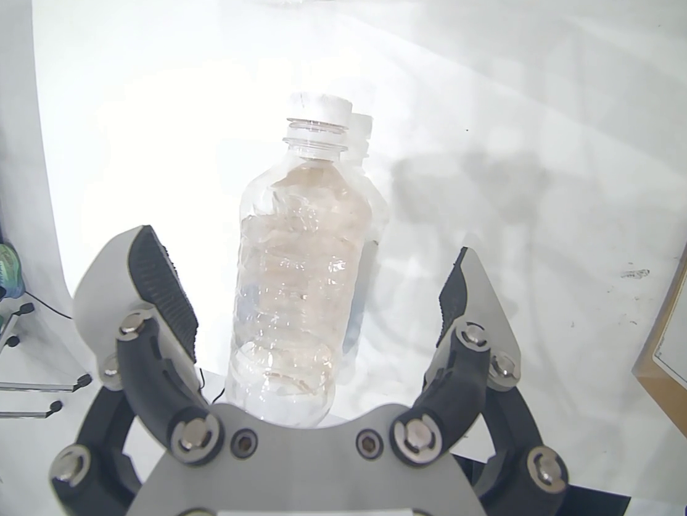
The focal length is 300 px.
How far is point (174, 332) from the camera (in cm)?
9.7
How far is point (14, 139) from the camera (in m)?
1.134
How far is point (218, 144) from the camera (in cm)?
19.4
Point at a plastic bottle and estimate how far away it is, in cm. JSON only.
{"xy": [305, 223], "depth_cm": 13.6}
